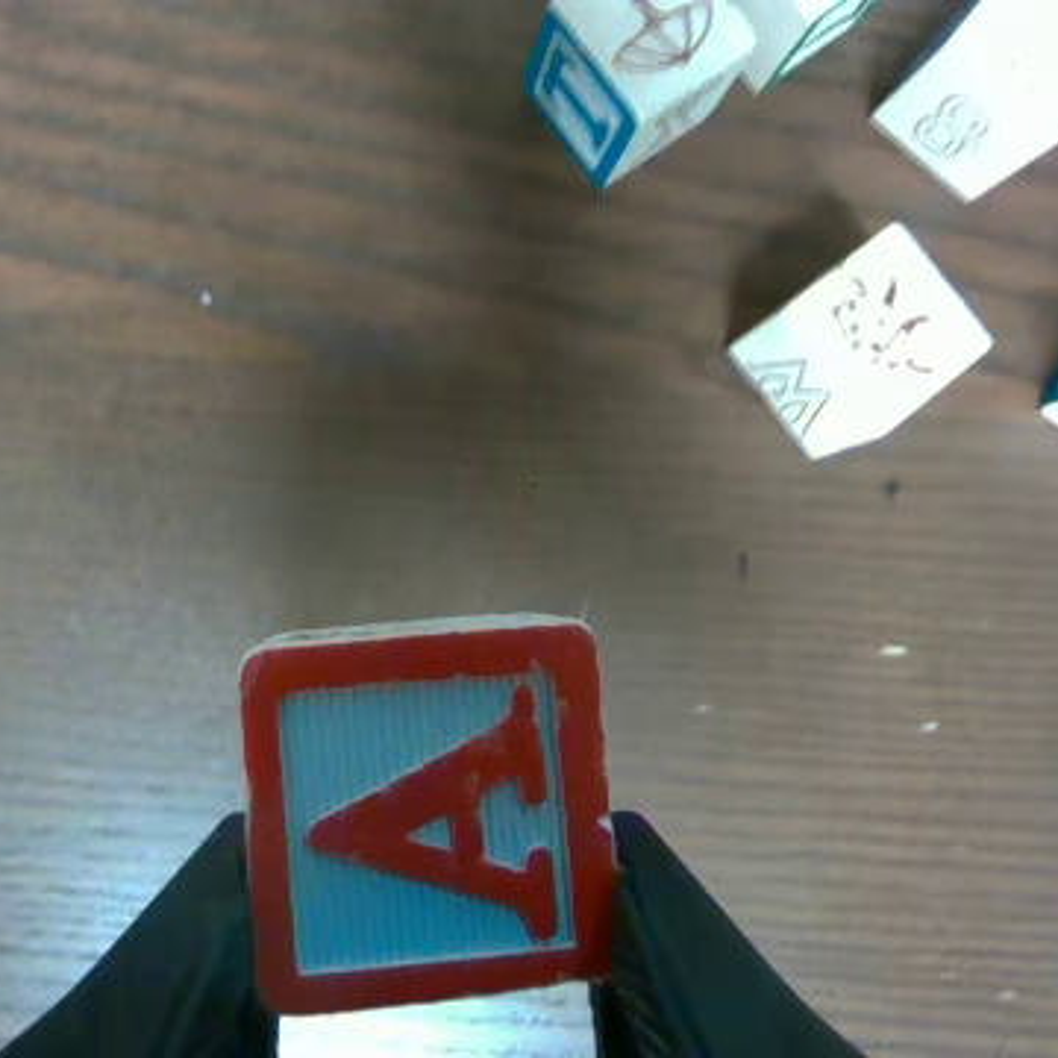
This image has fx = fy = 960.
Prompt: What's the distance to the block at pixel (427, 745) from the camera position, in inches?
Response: 3.1 in from the camera.

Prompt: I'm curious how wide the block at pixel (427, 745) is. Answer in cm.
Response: Around 3.0 cm across.

